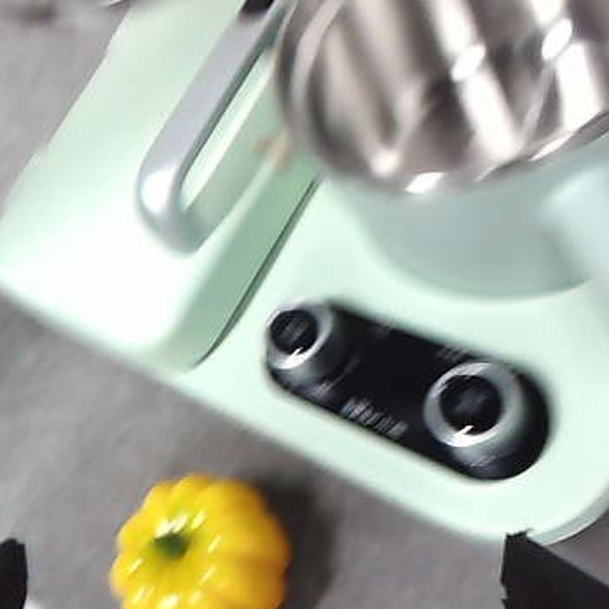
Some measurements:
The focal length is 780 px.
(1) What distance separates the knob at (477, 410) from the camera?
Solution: 11 inches
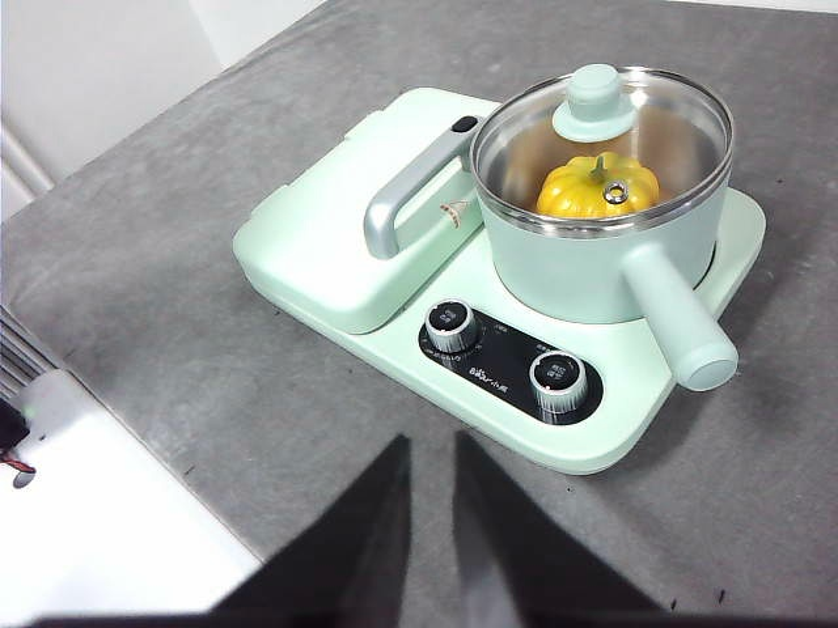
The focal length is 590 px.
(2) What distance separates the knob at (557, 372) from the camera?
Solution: 14 inches
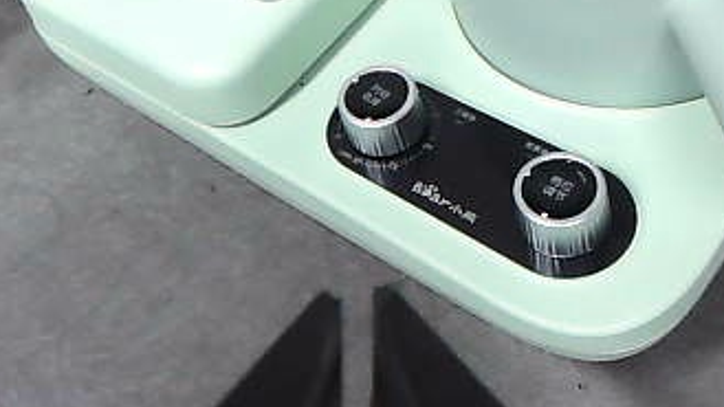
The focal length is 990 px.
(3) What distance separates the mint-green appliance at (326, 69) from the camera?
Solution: 17 inches
